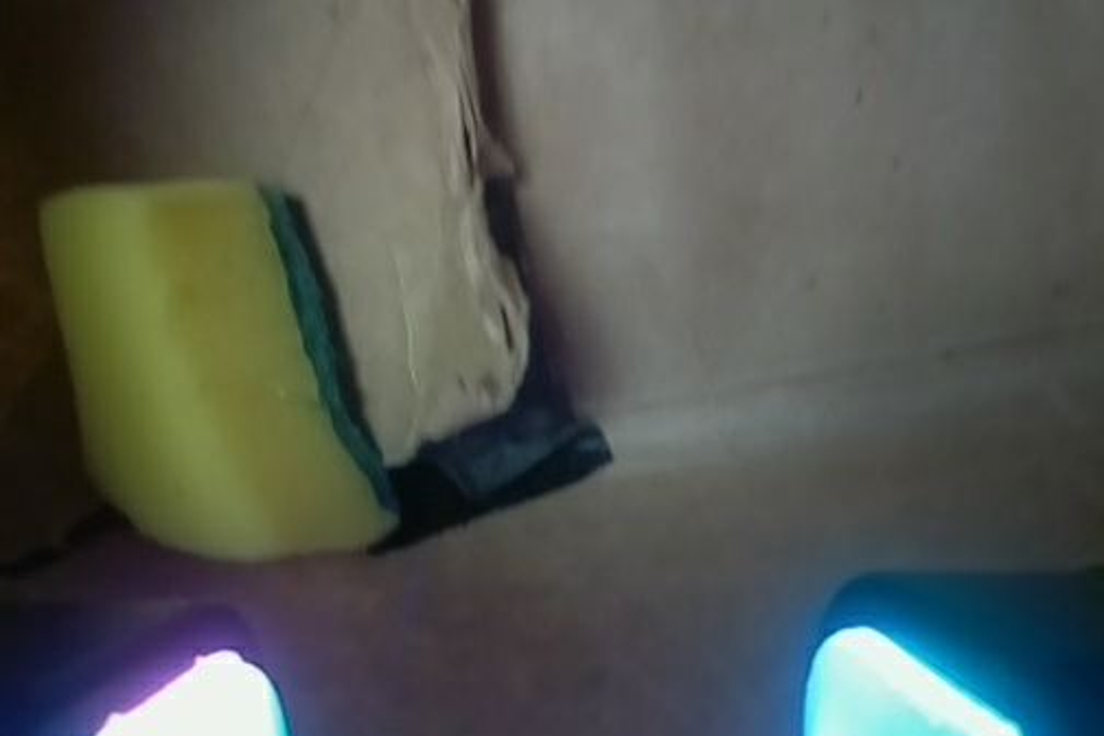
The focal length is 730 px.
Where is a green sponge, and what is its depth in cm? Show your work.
Pixel: (217, 364)
Opposite edges: (180, 183), (256, 559)
Apparent size = √((256 - 180)² + (559 - 183)²) = 384 px
Actual size ≈ 5.9 cm
Depth = focal length × actual size / apparent size = 730 × 5.9 / 384 = 11.2 cm
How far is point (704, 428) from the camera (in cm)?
11.9
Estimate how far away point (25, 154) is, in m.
0.131
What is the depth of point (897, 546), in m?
0.110
